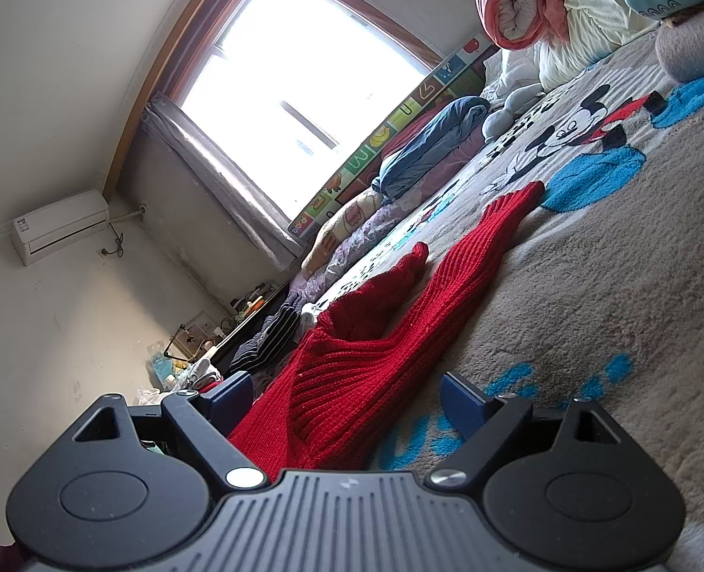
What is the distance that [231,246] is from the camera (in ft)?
7.25

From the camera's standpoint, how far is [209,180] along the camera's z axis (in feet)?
6.39

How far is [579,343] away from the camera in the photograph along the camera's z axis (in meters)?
0.10

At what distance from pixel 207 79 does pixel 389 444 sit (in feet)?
8.09

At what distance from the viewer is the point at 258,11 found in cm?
160.9

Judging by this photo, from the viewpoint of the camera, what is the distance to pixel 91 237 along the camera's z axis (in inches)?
80.49

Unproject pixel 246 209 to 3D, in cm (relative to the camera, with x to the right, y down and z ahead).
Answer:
(-62.3, -45.8, 196.5)

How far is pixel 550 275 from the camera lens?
14.5cm

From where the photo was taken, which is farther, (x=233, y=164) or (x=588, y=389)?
(x=233, y=164)

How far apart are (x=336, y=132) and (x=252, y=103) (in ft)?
1.93

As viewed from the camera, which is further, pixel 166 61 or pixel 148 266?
pixel 148 266

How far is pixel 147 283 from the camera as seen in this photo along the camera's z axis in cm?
217.5

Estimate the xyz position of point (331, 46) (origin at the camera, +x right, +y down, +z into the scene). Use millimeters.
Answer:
(-108, -1344, 1620)

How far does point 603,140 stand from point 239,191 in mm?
1980

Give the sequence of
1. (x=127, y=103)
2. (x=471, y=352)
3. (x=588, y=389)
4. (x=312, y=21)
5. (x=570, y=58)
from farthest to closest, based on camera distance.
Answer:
(x=127, y=103) → (x=312, y=21) → (x=570, y=58) → (x=471, y=352) → (x=588, y=389)

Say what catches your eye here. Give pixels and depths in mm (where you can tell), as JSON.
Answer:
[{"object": "window", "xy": [304, 74]}, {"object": "red sweater", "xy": [351, 372], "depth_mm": 209}]

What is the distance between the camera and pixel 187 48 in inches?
67.82

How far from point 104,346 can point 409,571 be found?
7.505 feet
